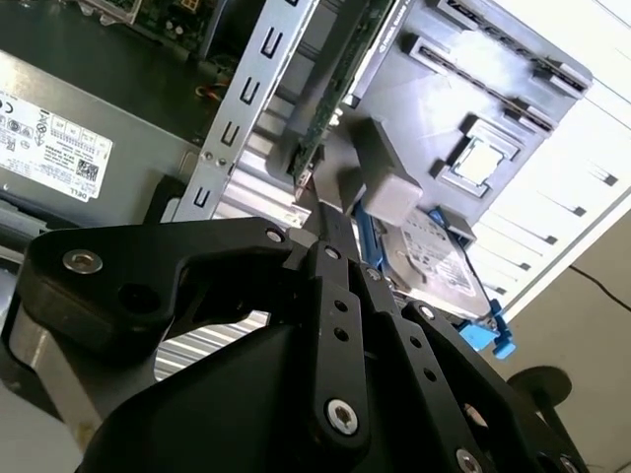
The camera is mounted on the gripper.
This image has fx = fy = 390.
- Next, the distance between the surface at (410, 27) and the surface at (202, 184).
- That's roughly 219 millimeters.
- For this image, is the surface at (234, 99) less than 80 millimeters away from the camera? Answer yes or no.
- No
- Which is further into the scene, the surface at (334, 342) or the surface at (236, 141)?
- Probably the surface at (236, 141).
- Find the depth of the surface at (201, 35).
- Looks like 300 millimeters.
- Say which is nearer to the lens: the surface at (134, 88) or the surface at (410, 27).
- The surface at (134, 88), it seems.
- I'd like the distance from the camera to the surface at (202, 184).
- Approximately 195 millimeters.
